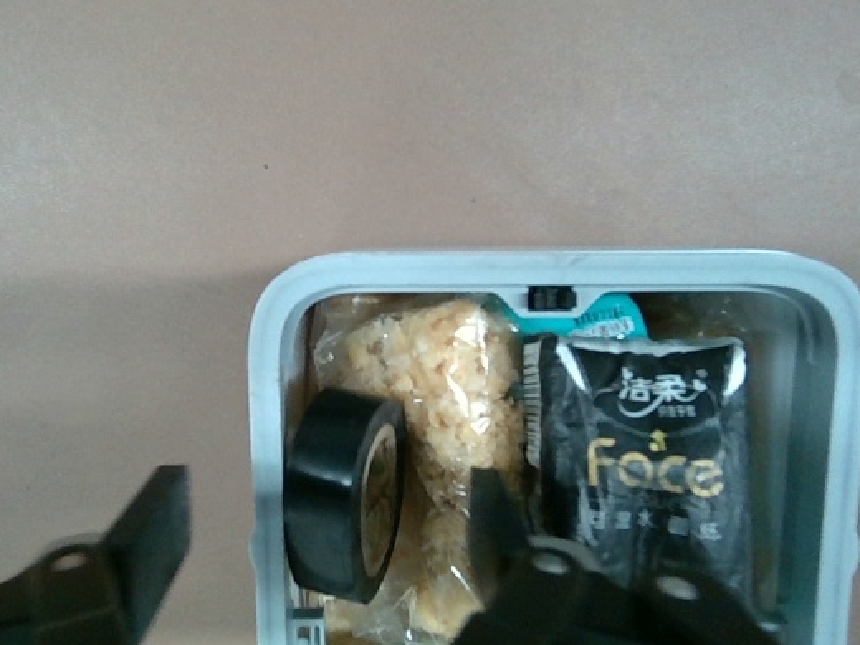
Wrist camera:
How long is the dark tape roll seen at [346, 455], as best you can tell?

Probably 5.1 centimetres.

